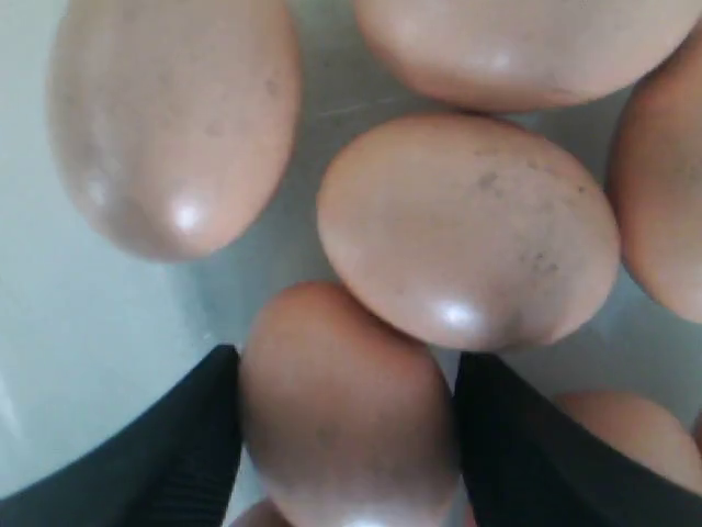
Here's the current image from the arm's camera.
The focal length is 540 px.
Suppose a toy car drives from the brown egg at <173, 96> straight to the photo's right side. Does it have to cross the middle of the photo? yes
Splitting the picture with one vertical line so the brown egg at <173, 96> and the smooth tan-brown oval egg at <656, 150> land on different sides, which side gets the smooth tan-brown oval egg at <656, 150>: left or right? right
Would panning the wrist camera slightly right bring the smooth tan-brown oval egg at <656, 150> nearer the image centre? yes
